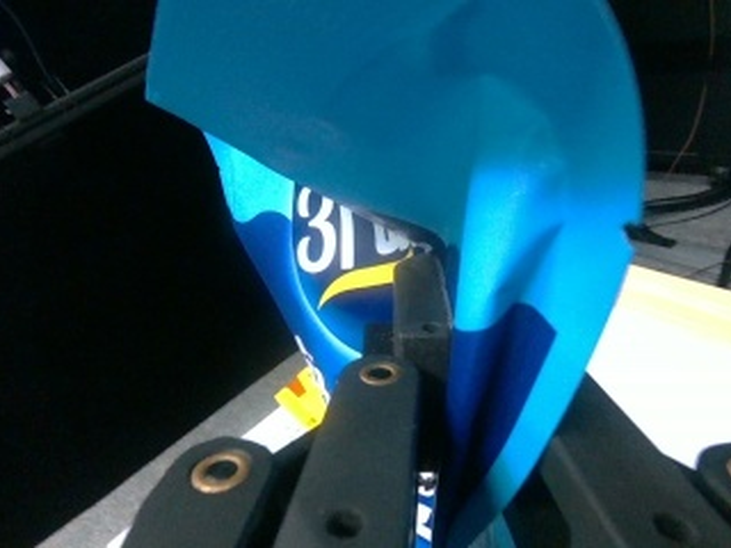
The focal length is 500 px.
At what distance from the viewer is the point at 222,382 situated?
1328 millimetres

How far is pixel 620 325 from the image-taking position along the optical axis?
442 mm

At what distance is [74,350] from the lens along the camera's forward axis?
1.096 meters

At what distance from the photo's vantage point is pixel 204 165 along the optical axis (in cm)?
111.5

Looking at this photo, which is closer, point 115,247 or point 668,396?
point 668,396

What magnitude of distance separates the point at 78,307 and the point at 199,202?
0.335m

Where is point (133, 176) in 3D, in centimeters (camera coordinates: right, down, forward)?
(-47.7, -20.1, 104.5)

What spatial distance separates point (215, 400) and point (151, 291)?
36.3 centimetres

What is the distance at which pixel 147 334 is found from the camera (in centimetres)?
117.4

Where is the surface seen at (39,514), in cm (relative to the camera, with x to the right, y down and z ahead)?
(-75.1, 55.8, 117.6)

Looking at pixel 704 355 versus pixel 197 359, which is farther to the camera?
pixel 197 359

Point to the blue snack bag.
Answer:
[442,147]

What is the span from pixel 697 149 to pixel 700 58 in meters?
0.271

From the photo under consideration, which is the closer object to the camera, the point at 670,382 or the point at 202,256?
the point at 670,382

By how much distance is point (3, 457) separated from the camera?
1.093m

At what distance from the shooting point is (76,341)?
1092mm

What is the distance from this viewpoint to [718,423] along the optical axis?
336mm

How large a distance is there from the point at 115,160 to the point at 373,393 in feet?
3.602
